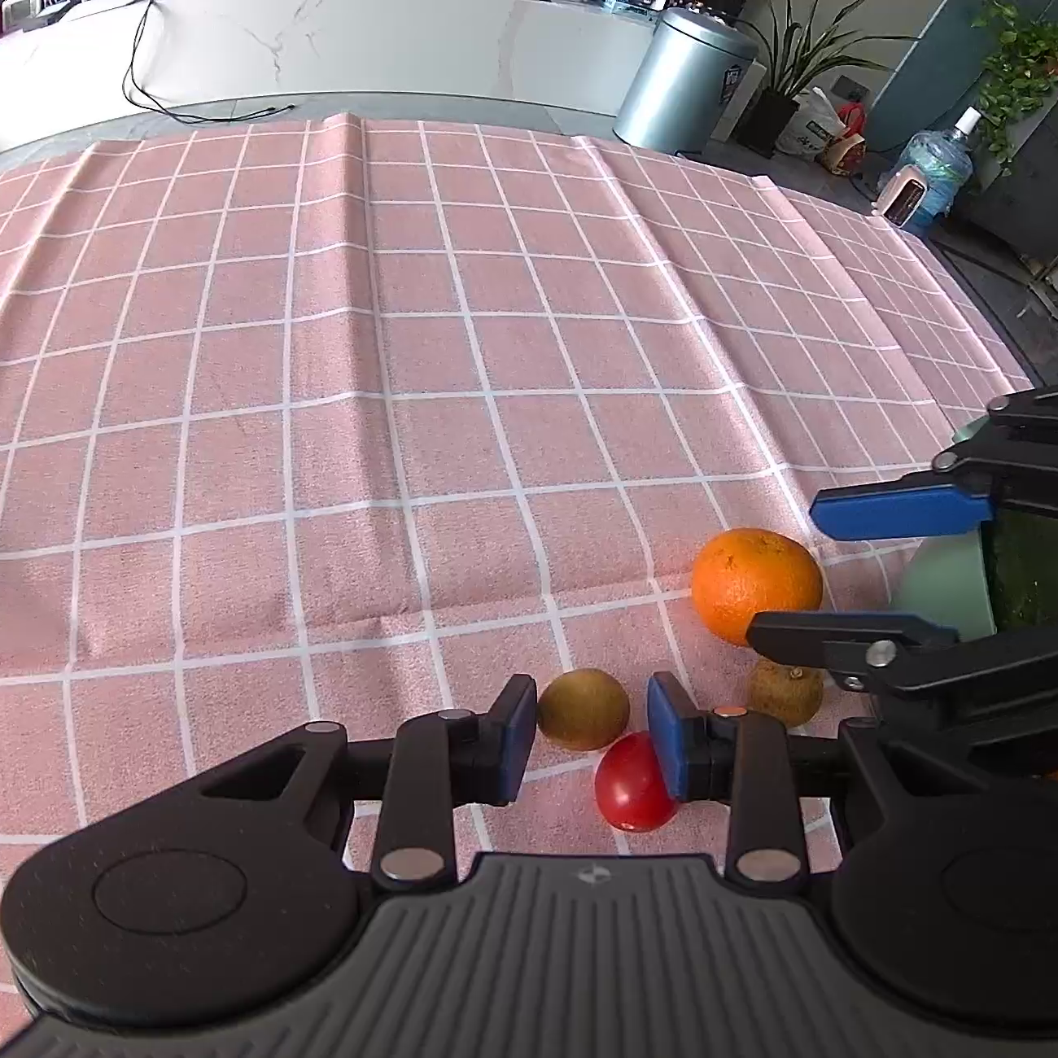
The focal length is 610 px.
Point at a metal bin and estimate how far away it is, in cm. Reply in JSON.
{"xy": [684, 78], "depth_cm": 110.2}
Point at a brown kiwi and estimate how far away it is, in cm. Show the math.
Position in the image: (584, 708)
Opposite edges: (584, 668), (584, 751)
Size in the image = 751 - 668 = 83 px
Real size ≈ 2.3 cm
Distance from the camera = focal length · real size / size in the image = 610 · 2.3 / 83 = 16.9 cm
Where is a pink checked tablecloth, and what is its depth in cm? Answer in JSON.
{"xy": [344, 406], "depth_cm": 19.8}
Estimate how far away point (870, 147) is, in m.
1.90
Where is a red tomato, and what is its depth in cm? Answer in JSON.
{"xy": [631, 785], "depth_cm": 15.1}
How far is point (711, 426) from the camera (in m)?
0.26
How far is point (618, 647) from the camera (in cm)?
19.2
